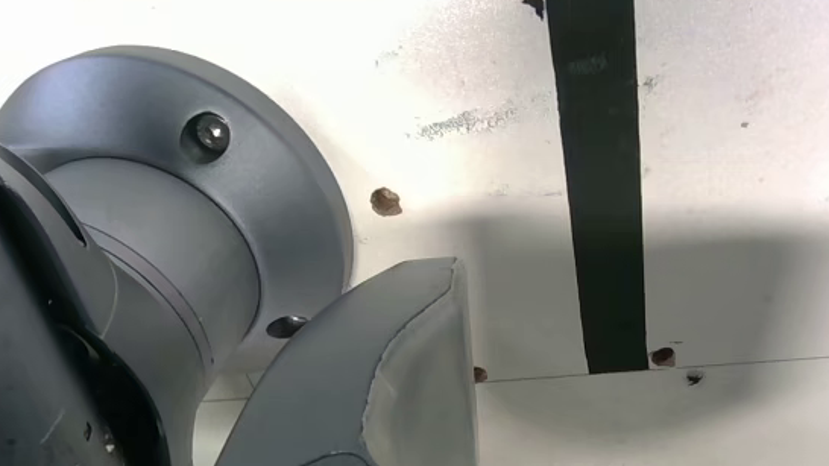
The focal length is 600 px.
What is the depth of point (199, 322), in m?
0.14
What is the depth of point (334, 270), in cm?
17.8
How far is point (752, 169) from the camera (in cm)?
15.8
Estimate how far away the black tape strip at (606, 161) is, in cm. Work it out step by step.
Actual size ~ 2.0 cm
Opposite edges: (565, 164), (639, 160)
Size in pixels = sqrt((639 - 565)**2 + (164 - 160)**2) = 74 px
Depth = focal length * actual size / size in pixels = 600 * 2.0 / 74 = 16.2 cm
